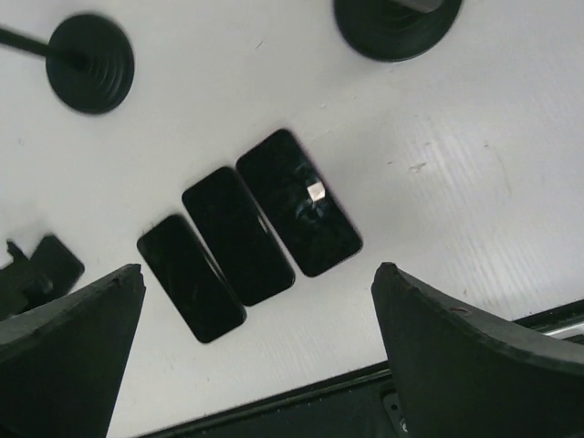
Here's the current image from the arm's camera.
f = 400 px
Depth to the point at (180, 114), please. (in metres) 0.422
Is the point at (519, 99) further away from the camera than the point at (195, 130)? No.
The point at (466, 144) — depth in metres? 0.363
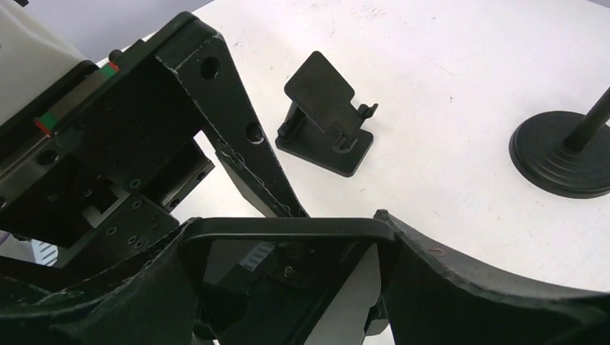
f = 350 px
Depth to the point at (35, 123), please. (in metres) 0.108
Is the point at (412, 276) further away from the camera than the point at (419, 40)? No.
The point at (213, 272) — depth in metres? 0.114
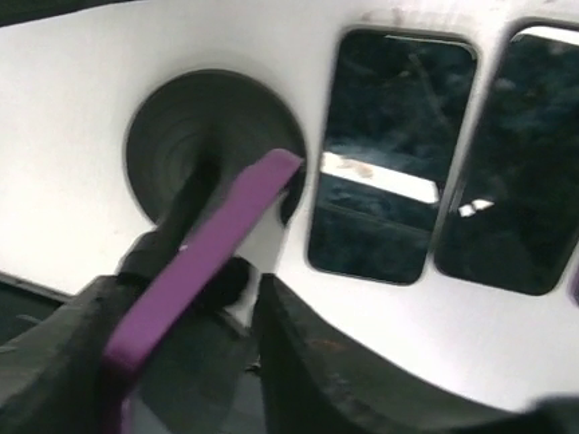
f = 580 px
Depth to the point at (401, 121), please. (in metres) 0.326
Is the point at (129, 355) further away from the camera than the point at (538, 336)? No.
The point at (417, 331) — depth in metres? 0.390
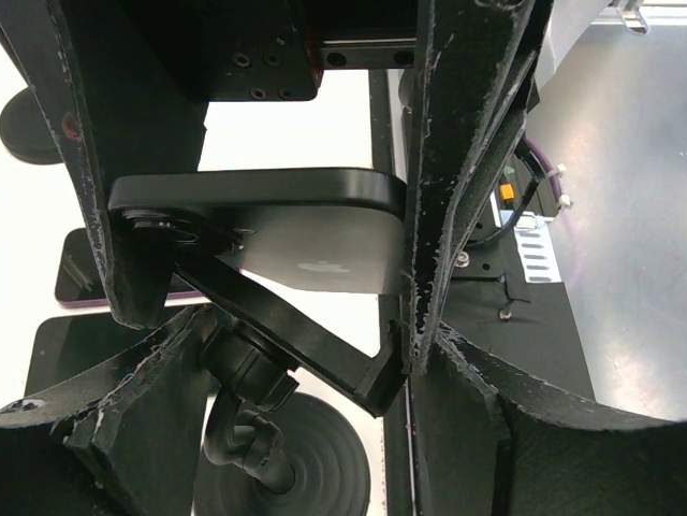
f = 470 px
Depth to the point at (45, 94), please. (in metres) 0.105
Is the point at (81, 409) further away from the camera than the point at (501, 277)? No.
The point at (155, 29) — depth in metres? 0.128
